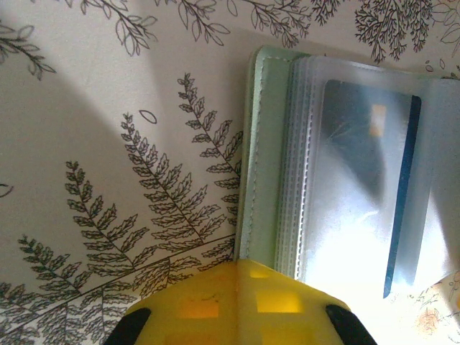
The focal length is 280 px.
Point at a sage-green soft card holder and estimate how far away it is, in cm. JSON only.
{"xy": [269, 73], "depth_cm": 8.5}
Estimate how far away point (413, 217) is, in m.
0.12
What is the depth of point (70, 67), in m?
0.07
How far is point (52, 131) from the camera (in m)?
0.07
